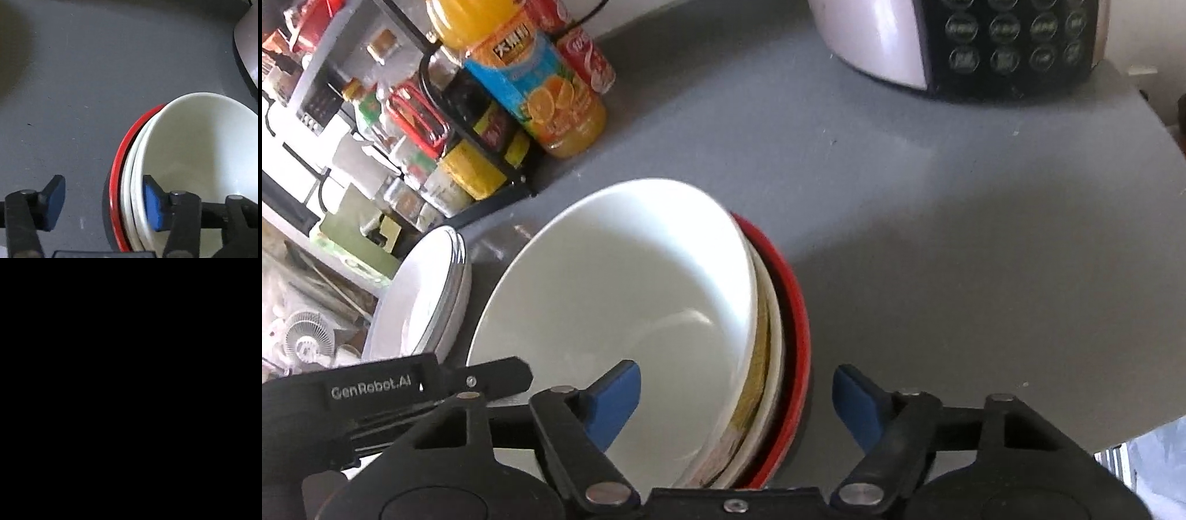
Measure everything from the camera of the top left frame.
<question>Please compare point (106, 56) and point (245, 157) and say which is nearer to the camera.</question>
<answer>point (245, 157)</answer>
<question>How far off is point (39, 72) from whoever took this picture?</question>
<answer>26.8 cm</answer>
<question>Which one is less deep in the scene, point (257, 128) or point (119, 56)?</question>
<answer>point (257, 128)</answer>
<question>What's the spatial distance between point (205, 127) and point (106, 56)?</question>
<answer>16.8 cm</answer>
<question>At what distance from the camera does point (19, 83) appear?</question>
<answer>25.3 cm</answer>
<question>Estimate the distance between the camera and point (205, 127).</question>
<answer>20.4 cm</answer>
<question>distance point (245, 157) and point (257, 128)</question>
<answer>2.7 cm</answer>
